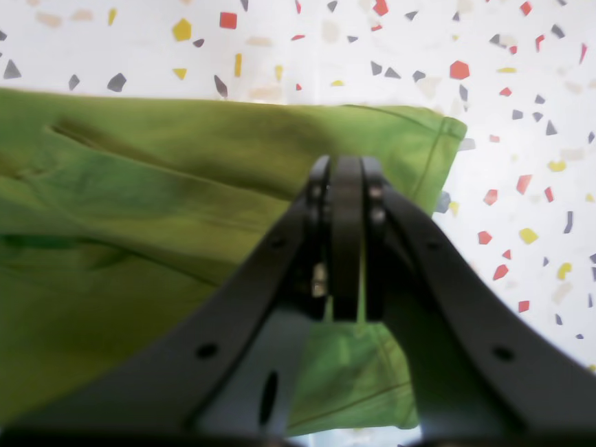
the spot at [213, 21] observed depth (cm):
22.0
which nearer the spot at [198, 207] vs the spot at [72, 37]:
spot at [198, 207]
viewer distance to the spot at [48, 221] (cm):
18.2
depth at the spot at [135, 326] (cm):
18.7
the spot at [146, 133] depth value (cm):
18.8
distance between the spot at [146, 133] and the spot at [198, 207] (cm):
4.2
